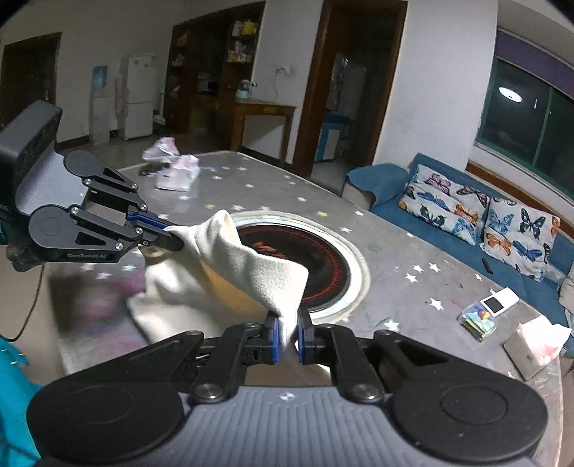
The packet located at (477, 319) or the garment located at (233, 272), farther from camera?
The packet sits farther back.
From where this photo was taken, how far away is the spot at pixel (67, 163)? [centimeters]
About 18.0 centimetres.
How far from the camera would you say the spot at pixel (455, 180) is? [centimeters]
Estimated at 162.0 centimetres.
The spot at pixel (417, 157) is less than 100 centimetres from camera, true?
no
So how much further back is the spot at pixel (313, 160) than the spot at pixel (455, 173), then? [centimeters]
My estimate is 125.9 centimetres.
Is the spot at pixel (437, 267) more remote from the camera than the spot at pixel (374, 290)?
yes
